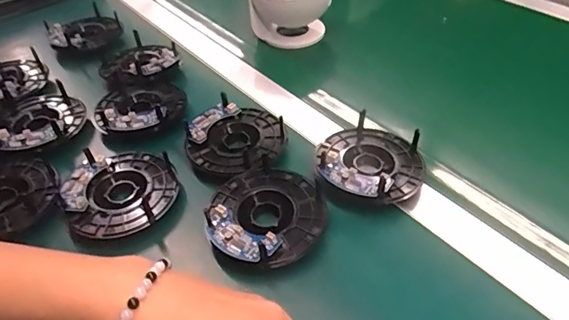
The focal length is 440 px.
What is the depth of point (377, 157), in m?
0.39
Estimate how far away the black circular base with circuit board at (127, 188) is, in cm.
39.4
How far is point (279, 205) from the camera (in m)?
0.36
